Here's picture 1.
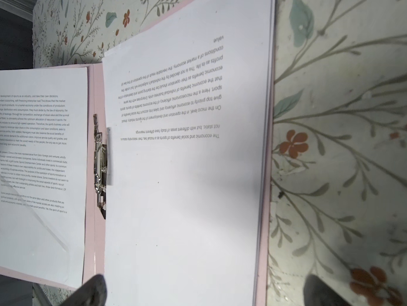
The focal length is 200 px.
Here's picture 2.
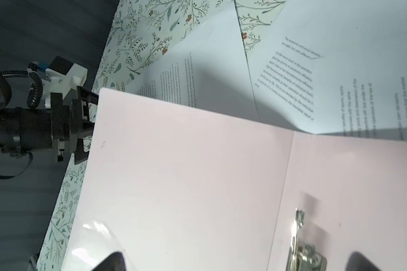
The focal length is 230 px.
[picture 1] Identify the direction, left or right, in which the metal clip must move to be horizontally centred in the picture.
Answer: Right
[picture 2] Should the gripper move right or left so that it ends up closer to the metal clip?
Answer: Right
